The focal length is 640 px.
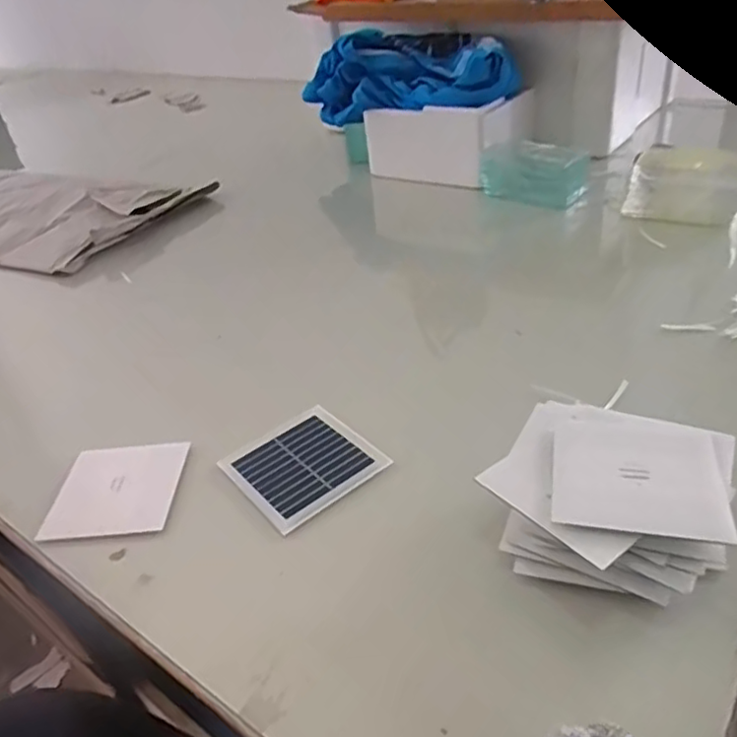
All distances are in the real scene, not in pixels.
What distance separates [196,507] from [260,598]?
0.094 m

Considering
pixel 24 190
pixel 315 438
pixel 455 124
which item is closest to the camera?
pixel 315 438

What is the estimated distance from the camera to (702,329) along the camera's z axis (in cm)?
55.2

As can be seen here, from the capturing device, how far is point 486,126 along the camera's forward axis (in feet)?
2.772

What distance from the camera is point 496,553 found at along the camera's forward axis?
14.84 inches

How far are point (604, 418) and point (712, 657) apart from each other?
14.6cm

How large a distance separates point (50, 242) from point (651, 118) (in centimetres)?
96.0

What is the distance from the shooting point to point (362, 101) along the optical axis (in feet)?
3.026

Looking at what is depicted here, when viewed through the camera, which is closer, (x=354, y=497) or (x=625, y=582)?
(x=625, y=582)

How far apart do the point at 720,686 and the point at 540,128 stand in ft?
2.727

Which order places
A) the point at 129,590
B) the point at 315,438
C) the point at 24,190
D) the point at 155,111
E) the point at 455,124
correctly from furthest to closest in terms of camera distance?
the point at 155,111 → the point at 24,190 → the point at 455,124 → the point at 315,438 → the point at 129,590

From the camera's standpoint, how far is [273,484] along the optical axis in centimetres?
45.8

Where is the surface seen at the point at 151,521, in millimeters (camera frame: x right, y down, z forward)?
(-149, 105, 437)

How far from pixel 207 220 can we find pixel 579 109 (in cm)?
56.3

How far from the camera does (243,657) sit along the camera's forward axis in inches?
13.86

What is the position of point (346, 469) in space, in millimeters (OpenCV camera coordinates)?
(-16, 73, 460)

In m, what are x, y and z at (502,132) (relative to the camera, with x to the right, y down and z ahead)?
(0.180, -0.319, 0.862)

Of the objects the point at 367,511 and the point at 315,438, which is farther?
the point at 315,438

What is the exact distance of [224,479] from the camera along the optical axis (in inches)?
18.18

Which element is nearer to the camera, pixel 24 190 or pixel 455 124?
pixel 455 124

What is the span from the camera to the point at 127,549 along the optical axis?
1.391 feet

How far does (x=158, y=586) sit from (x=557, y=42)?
83.6 cm

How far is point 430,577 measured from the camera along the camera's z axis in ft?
1.230
